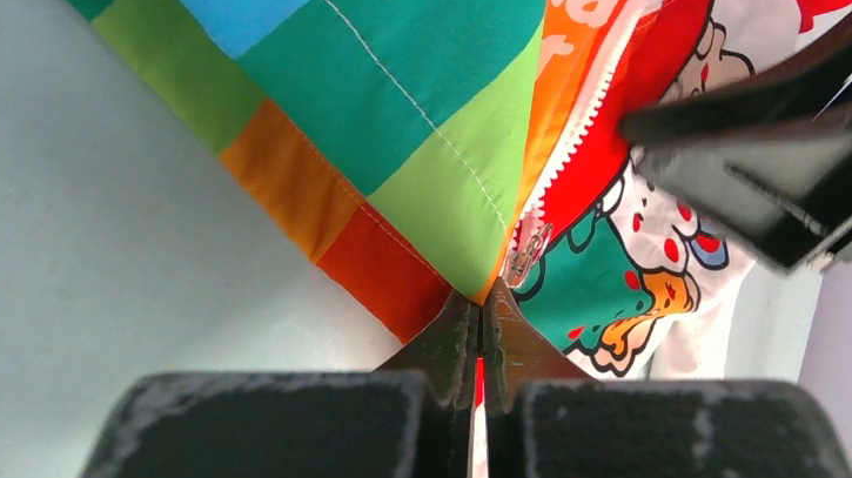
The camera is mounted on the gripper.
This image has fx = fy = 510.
Query: How far are you from the zipper slider at column 525, row 256? Measure from the fingertips. I need it in m.
Result: 0.038
